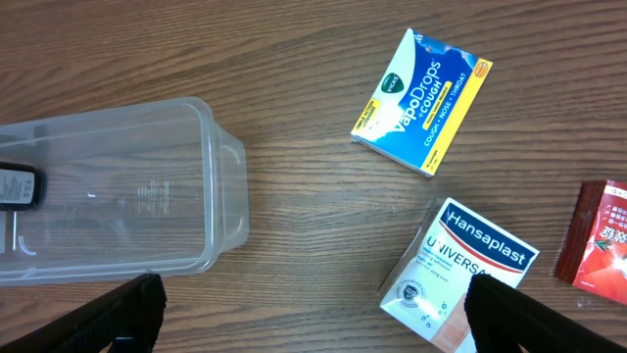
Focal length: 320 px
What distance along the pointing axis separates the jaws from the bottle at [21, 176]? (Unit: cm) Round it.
25
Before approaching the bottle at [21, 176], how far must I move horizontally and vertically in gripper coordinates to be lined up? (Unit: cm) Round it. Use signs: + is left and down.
(+33, +8)
